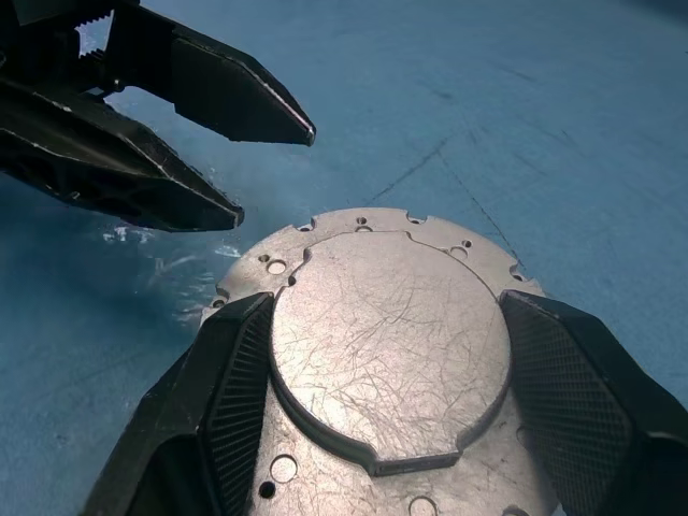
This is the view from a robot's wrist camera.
Let me know whether the spot at pixel (344, 86) is farther from the camera than 50 centimetres. Answer: No
Let me know whether the spot at pixel (363, 420) is farther from the camera than 4 centimetres. Answer: Yes
Let me know whether the spot at pixel (304, 362) is farther from the camera than 4 centimetres. Answer: Yes
Let me know whether the spot at pixel (73, 332) is farther from the camera than 9 centimetres. Answer: Yes
Let me know whether the spot at pixel (399, 346) is farther from the camera than 18 centimetres. Answer: No
Let me know whether the spot at pixel (111, 248) is farther from the camera than 8 centimetres. Answer: Yes
Find out if the spot at pixel (377, 391) is farther than 10 centimetres from the camera Answer: No
Estimate, in the real 3D scene, the distance from the spot at pixel (73, 332) to the spot at pixel (377, 391). Answer: The distance from the spot at pixel (73, 332) to the spot at pixel (377, 391) is 10.1 centimetres.
